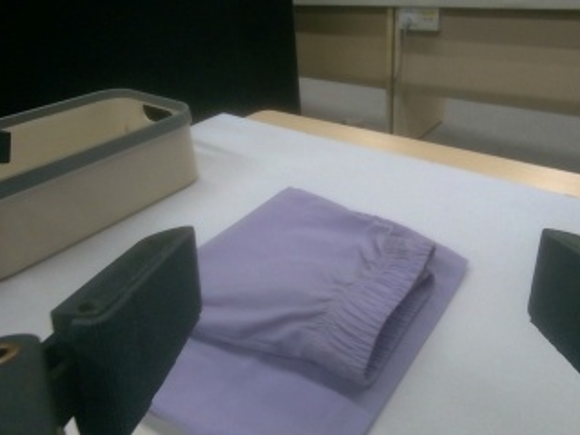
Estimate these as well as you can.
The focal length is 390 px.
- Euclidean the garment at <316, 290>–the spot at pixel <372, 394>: 7.2 cm.
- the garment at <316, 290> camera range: 26.2 cm.
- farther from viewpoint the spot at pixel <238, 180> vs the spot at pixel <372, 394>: The spot at pixel <238, 180>.
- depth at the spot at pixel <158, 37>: 109.8 cm.
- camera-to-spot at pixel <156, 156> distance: 44.3 cm.
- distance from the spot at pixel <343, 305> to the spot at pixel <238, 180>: 28.4 cm.
